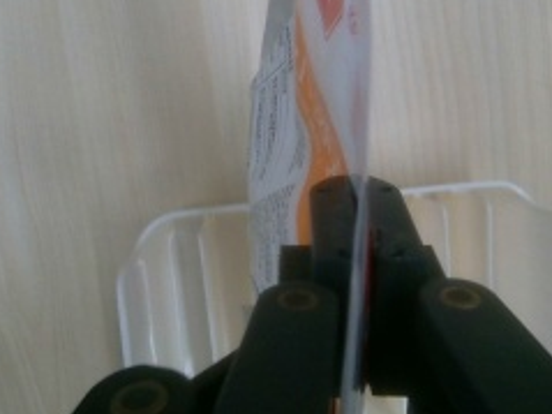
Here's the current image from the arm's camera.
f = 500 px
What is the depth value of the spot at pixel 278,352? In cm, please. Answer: Approximately 6.2 cm.
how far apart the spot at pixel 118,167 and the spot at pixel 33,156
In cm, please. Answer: Approximately 4.9 cm.
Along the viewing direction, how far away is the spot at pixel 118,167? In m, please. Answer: Approximately 0.310 m.
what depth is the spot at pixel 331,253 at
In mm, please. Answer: Approximately 82 mm.
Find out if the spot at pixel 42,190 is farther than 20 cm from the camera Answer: Yes.
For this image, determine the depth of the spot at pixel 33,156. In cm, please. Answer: Approximately 30.3 cm.
